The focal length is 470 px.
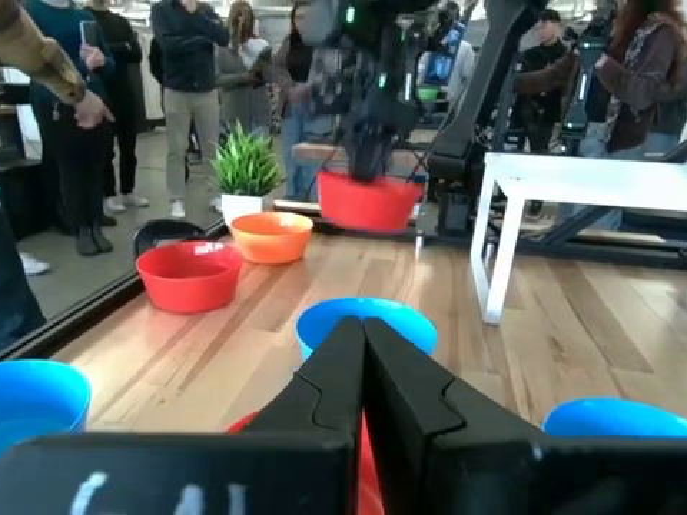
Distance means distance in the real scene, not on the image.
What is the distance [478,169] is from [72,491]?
0.737 m

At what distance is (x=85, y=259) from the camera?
2.811 metres

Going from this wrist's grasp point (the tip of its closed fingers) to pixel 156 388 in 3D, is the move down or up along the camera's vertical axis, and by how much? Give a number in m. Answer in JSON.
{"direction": "down", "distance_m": 0.091}

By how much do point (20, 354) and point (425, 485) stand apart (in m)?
0.439

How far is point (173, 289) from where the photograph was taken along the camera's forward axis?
488 millimetres

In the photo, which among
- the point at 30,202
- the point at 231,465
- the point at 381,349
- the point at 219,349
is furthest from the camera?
the point at 30,202

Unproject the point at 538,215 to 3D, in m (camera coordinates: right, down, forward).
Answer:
(0.346, -0.075, 0.837)

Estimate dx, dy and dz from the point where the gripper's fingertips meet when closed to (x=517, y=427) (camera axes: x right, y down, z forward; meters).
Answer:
(0.017, 0.001, -0.050)

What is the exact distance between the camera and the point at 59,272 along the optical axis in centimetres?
263.6

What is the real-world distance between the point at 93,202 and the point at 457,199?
110.55 inches

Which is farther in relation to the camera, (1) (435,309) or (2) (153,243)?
(2) (153,243)

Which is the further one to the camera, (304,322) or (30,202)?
(30,202)

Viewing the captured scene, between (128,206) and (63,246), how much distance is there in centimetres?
63.8

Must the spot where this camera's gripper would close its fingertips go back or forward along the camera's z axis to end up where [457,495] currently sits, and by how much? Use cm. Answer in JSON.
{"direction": "back", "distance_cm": 5.7}

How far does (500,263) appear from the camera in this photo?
1.628ft

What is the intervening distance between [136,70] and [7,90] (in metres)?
0.834

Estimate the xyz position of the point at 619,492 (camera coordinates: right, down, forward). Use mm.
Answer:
(22, 19, 37)

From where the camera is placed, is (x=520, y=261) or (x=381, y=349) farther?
(x=520, y=261)

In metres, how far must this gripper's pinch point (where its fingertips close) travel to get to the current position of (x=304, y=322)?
0.316

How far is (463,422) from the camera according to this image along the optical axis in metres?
0.061

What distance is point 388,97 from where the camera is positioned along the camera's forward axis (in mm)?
510

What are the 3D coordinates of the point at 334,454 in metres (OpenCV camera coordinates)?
(-0.001, 0.015, 0.034)

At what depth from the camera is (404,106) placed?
20.12 inches

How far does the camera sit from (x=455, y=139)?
2.273 ft

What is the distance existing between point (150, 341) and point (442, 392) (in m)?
0.437

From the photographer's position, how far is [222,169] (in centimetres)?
73.5

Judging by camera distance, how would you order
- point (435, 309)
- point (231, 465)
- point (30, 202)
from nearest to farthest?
point (231, 465) → point (435, 309) → point (30, 202)
